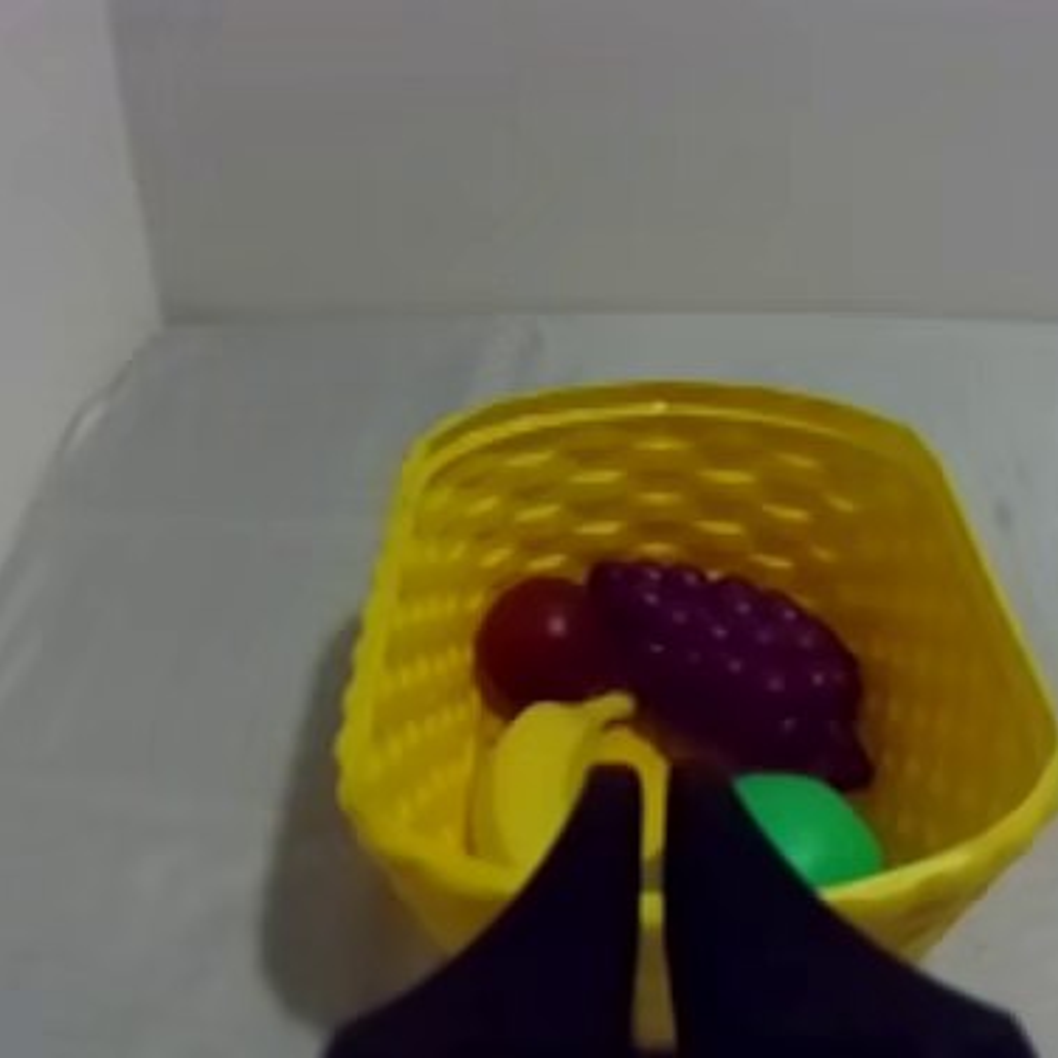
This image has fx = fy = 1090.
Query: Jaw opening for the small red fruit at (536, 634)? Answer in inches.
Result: It's about 1.8 in across.
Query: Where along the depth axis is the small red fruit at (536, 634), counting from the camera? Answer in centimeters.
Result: The camera is 39.2 cm from the small red fruit at (536, 634).
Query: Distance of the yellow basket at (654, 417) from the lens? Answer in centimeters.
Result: The yellow basket at (654, 417) sits about 40.5 cm away.
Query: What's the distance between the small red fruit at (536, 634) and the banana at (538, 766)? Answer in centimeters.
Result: ~5.6 cm
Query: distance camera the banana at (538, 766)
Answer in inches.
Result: Close to 13.9 in.
